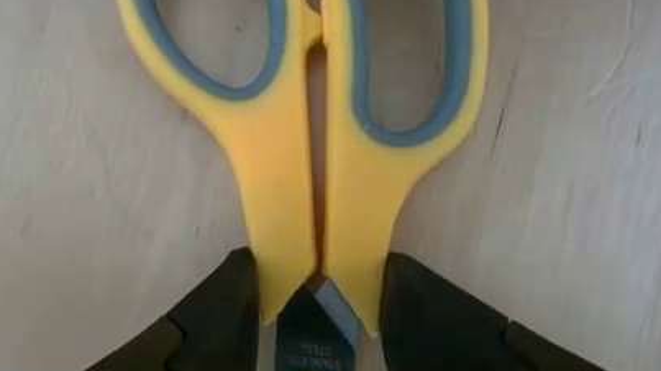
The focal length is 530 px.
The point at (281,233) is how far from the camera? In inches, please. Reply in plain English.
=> From the lens, the point at (281,233) is about 4 in away.
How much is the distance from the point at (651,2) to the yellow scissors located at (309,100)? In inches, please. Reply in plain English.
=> The point at (651,2) and the yellow scissors located at (309,100) sit about 3 in from each other.
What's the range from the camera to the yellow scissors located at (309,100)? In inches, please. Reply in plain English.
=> Looking through the camera, the yellow scissors located at (309,100) are about 4 in away.
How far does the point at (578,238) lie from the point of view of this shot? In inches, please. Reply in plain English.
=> The point at (578,238) appears at a camera distance of 4 in.
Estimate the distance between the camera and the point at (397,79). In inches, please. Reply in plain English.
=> Relative to the camera, the point at (397,79) sits at a depth of 4 in.
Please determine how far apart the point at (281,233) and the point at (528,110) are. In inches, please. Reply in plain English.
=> The point at (281,233) and the point at (528,110) sit about 2 in from each other.
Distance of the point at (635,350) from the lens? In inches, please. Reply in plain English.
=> Along the camera's viewing axis, the point at (635,350) is 4 in out.
